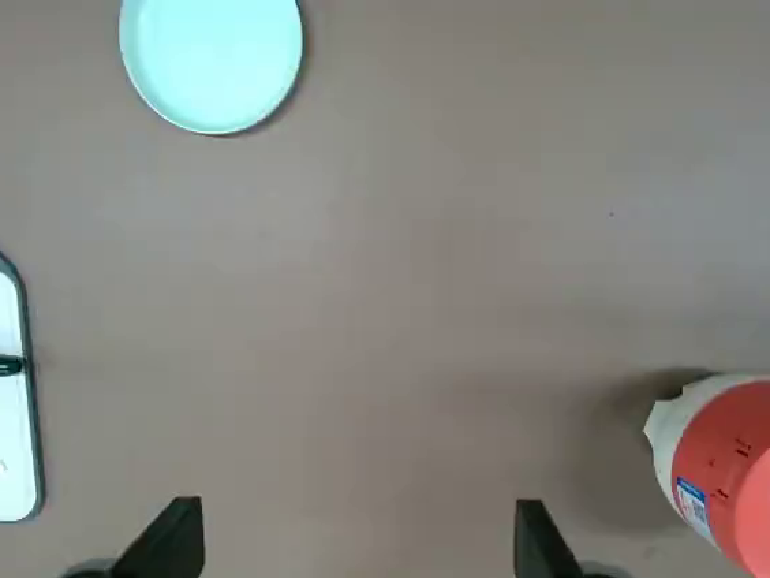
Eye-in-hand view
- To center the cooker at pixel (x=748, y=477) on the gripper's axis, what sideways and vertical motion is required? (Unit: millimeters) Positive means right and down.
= 291, 96
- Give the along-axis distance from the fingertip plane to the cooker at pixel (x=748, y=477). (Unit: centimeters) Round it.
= 26
